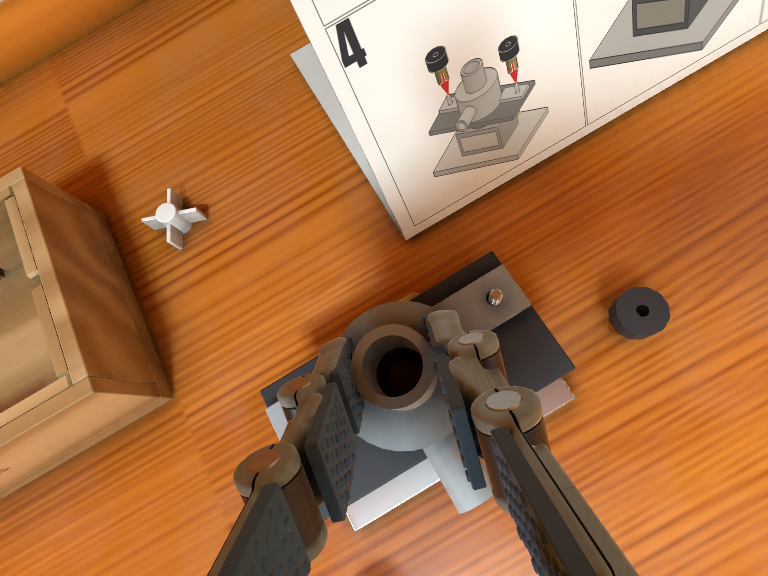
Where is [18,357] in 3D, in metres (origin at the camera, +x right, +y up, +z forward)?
(-0.260, -0.049, 0.332)

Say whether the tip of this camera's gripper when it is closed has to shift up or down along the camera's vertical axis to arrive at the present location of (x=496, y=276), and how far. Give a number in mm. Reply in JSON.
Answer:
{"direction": "up", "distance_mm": 37}

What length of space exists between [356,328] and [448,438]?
0.059 meters

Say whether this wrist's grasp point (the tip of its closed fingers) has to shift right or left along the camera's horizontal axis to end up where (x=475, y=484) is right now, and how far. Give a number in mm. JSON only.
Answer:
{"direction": "right", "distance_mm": 19}

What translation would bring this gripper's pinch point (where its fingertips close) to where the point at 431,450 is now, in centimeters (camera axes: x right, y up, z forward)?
(1.5, -3.5, 2.4)

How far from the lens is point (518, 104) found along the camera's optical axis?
11.30 inches

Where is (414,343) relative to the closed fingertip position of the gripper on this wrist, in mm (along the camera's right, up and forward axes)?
(7, 12, 0)

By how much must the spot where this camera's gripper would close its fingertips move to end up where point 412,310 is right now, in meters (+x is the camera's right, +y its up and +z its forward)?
(0.008, 0.022, 0.031)

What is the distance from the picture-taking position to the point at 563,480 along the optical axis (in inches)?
3.52

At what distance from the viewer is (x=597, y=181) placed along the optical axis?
31.4cm

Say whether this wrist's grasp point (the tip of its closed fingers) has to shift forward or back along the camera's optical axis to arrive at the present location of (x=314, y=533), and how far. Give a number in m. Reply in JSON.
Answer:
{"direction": "back", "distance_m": 0.054}

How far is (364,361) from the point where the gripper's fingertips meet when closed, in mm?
13

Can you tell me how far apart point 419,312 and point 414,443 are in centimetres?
5.3

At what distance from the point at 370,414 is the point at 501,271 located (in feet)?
0.309

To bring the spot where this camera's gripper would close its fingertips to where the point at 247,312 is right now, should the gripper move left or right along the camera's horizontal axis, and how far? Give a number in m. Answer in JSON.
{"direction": "left", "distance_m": 0.100}

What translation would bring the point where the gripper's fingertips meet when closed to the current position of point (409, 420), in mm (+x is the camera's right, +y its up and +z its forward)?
(6, -21, 19)

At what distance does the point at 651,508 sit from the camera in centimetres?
25.9

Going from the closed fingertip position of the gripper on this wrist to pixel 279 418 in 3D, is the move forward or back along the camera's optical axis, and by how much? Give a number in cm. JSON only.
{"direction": "forward", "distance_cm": 5.8}

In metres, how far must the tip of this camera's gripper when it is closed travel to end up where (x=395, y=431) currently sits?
0.032

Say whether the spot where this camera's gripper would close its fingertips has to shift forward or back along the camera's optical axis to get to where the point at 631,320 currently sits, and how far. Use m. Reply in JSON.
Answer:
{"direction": "forward", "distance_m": 0.083}
